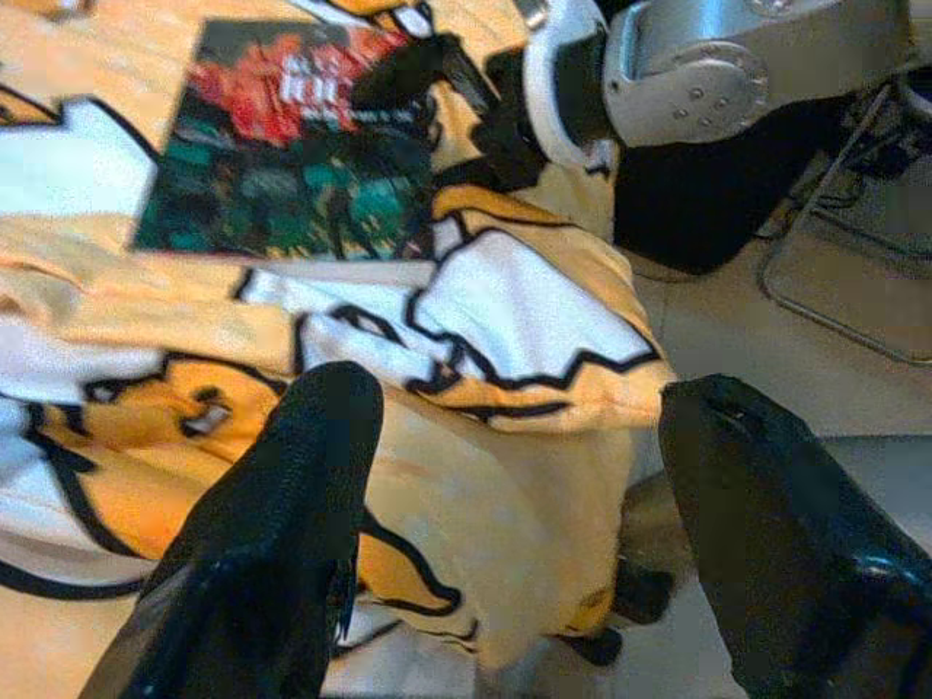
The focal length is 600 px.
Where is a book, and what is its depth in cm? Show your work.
Location: (283, 178)
Edge pixels: (169, 138), (429, 158)
Size in pixels = sqrt((429 - 169)**2 + (158 - 138)**2) = 261 px
Real size ~ 13.0 cm
Depth = focal length * real size / size in pixels = 600 * 13.0 / 261 = 29.9 cm
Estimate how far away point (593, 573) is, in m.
0.337
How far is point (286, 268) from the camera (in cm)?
25.8
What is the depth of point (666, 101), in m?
0.239
